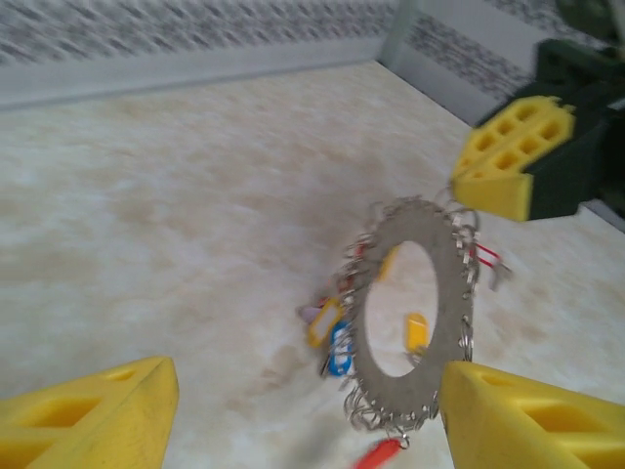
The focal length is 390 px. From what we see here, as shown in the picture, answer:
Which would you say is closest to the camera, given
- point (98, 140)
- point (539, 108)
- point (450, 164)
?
point (539, 108)

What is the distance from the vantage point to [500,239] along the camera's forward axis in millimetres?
512

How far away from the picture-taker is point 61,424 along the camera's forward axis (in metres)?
0.07

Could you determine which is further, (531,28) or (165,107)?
(531,28)

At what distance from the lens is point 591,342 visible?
1.394 ft

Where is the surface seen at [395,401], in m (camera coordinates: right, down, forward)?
(0.050, 0.092, 0.217)

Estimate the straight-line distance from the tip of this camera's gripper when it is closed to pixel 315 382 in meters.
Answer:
0.24

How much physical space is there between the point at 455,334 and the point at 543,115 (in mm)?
118

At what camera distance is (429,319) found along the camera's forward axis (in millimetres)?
392

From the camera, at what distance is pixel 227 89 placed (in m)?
0.60

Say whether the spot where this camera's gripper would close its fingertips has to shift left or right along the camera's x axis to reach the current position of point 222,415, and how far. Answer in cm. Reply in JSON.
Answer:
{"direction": "left", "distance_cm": 6.3}

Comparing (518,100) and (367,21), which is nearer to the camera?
(518,100)

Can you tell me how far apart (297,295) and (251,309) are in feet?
0.16

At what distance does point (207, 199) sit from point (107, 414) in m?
0.38

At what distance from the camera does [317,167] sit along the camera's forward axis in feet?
1.71

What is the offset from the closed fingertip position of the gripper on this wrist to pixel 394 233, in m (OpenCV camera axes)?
(0.058, -0.037, 0.163)

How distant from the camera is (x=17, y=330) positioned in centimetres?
28.9

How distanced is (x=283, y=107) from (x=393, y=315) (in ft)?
1.23

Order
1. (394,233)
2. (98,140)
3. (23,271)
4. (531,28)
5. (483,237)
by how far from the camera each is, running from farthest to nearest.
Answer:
(531,28), (483,237), (98,140), (23,271), (394,233)

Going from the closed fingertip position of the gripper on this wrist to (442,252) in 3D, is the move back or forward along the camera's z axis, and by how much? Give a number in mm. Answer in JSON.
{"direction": "forward", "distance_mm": 115}

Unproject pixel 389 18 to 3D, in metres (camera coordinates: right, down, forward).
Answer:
(0.179, -0.472, 0.819)

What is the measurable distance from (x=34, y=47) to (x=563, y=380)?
695 mm

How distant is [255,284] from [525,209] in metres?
0.24

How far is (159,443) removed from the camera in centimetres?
8.6

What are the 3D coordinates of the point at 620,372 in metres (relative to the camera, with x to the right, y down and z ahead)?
(0.336, 0.144, 0.406)

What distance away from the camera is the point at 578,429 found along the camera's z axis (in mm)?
67

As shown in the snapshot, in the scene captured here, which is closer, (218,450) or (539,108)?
(539,108)
